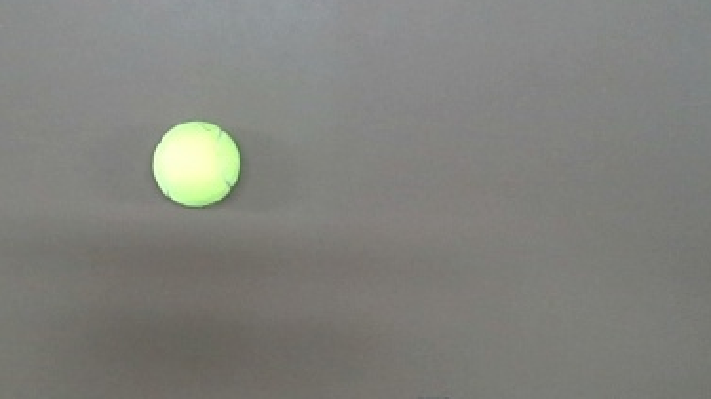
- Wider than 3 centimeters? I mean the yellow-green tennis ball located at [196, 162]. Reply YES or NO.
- YES.
